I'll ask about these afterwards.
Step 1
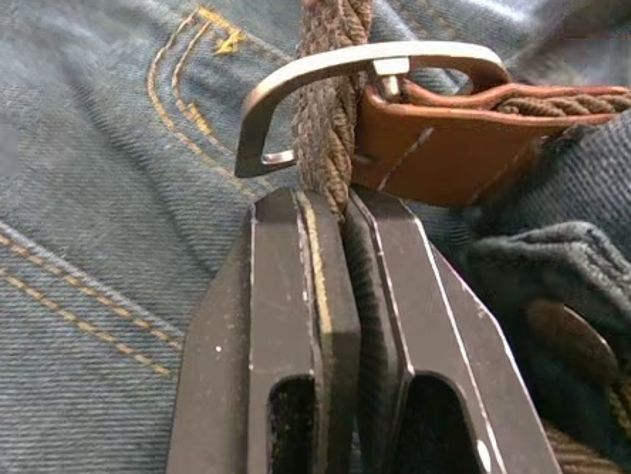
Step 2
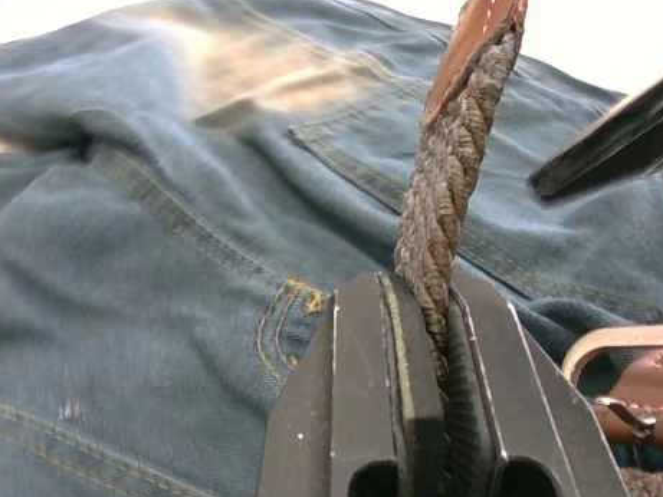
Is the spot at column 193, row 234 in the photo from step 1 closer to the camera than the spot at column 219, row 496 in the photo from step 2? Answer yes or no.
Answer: Yes.
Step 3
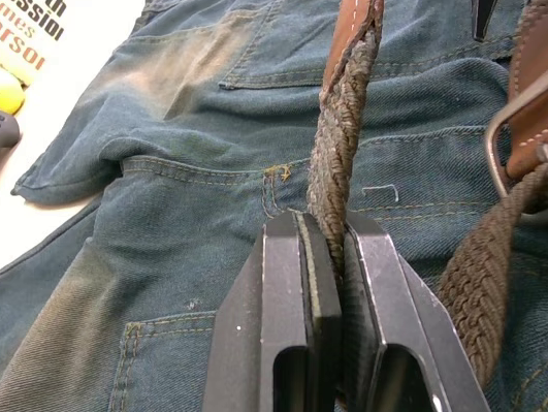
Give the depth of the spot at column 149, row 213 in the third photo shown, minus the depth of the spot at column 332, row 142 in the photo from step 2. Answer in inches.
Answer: -1.7
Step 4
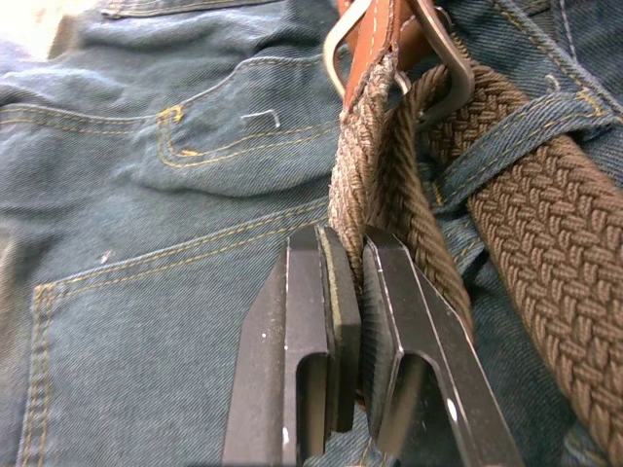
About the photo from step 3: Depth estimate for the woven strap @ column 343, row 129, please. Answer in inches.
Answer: 3.3
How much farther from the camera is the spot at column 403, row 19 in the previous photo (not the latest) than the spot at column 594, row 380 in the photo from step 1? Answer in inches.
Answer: 5.9
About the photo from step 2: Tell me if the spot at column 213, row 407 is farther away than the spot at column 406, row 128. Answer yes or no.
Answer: No.
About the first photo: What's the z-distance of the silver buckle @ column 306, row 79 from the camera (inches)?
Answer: 3.4
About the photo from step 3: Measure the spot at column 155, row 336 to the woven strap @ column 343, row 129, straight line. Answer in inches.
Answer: 6.6
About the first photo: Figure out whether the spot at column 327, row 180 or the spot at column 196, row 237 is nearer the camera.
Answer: spot at column 327, row 180
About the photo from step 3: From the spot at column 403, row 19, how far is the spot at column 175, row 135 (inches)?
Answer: 6.4
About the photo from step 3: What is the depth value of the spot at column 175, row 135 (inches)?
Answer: 10.9
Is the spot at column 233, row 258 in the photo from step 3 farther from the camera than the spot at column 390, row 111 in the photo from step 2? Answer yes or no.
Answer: No.
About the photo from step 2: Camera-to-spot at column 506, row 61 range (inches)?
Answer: 3.5
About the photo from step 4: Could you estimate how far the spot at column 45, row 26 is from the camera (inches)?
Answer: 10.8
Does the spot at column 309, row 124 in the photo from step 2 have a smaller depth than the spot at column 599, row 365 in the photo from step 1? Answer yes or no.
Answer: No.
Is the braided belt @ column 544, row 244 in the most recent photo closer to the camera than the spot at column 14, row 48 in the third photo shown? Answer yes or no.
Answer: Yes.
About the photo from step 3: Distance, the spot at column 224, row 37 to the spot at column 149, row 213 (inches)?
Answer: 7.2
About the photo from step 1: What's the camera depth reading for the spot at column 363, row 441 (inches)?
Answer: 2.7
